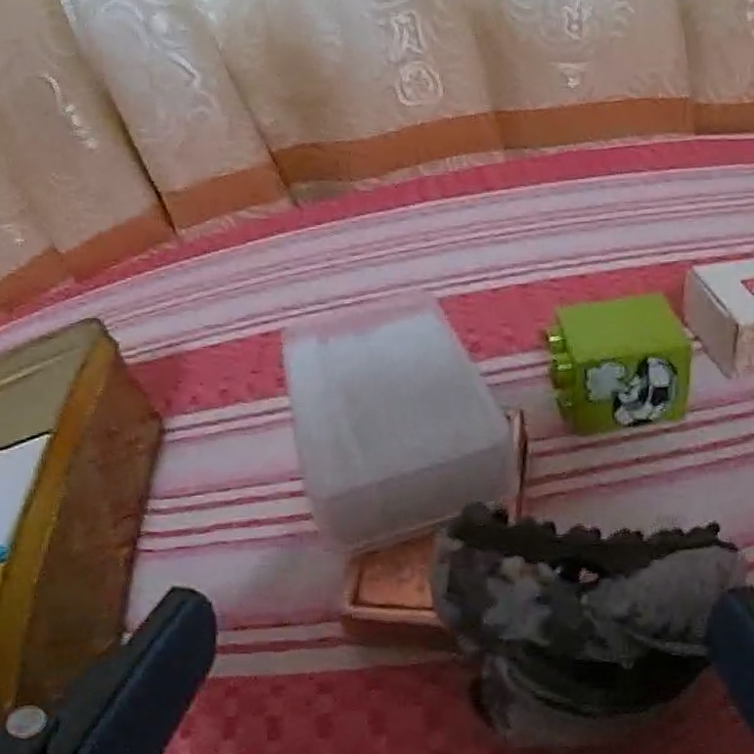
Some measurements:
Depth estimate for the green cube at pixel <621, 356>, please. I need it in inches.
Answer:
6.8
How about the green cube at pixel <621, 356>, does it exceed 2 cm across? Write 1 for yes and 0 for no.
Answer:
1
